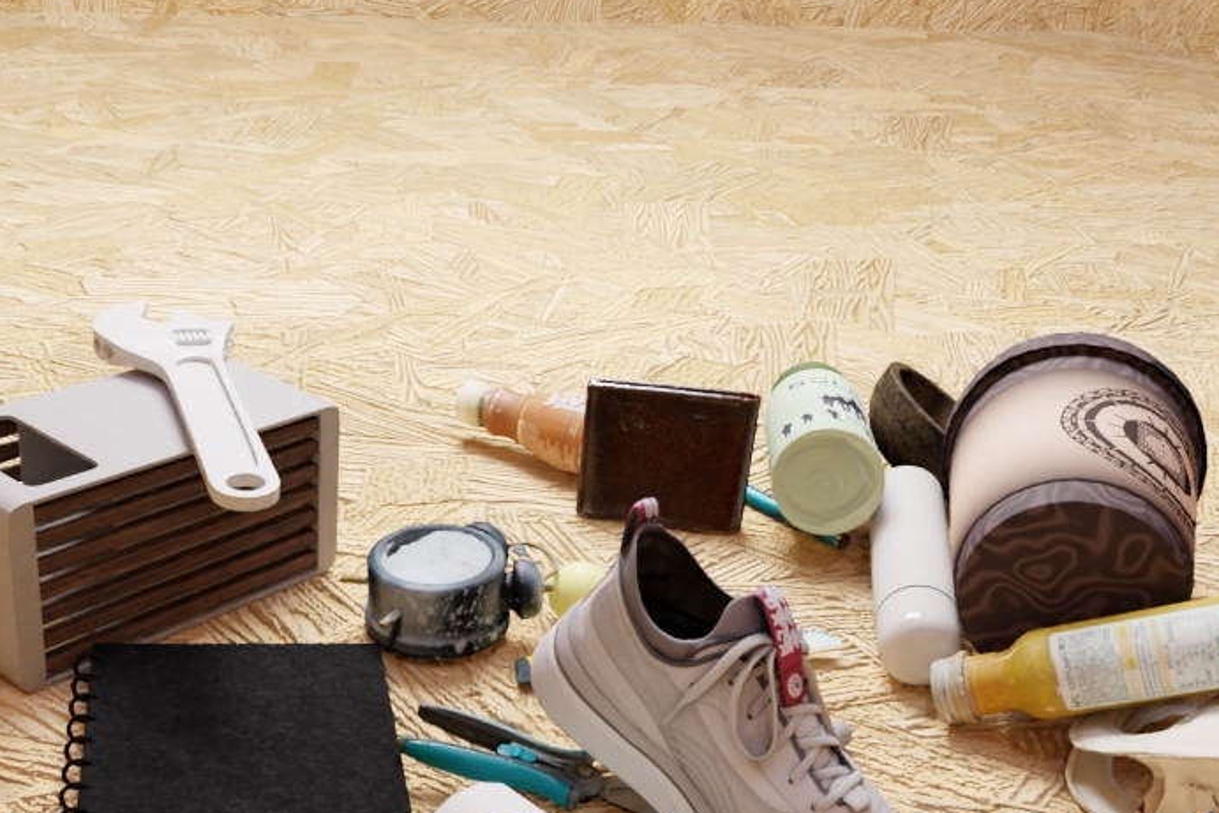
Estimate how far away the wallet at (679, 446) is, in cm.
112.0
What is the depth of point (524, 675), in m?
0.956
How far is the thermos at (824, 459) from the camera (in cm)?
117.9
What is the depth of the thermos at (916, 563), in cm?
105.2
